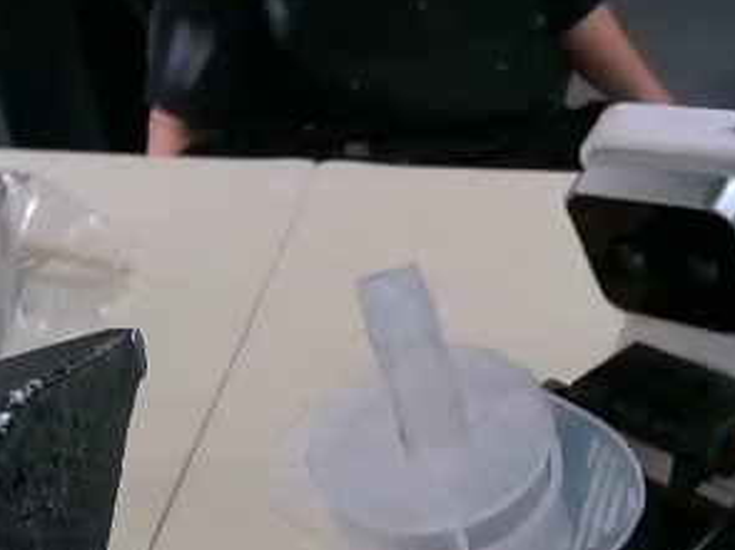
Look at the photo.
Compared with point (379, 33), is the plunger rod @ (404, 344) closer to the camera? Yes.
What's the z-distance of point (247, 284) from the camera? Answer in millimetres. Depth: 572 millimetres.
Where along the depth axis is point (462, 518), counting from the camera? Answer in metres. Estimated at 0.156 metres.
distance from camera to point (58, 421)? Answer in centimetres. Around 8.2 centimetres.
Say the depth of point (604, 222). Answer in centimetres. Around 22.3 centimetres.
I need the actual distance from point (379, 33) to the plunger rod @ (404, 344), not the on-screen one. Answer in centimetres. I get 88.3 centimetres.
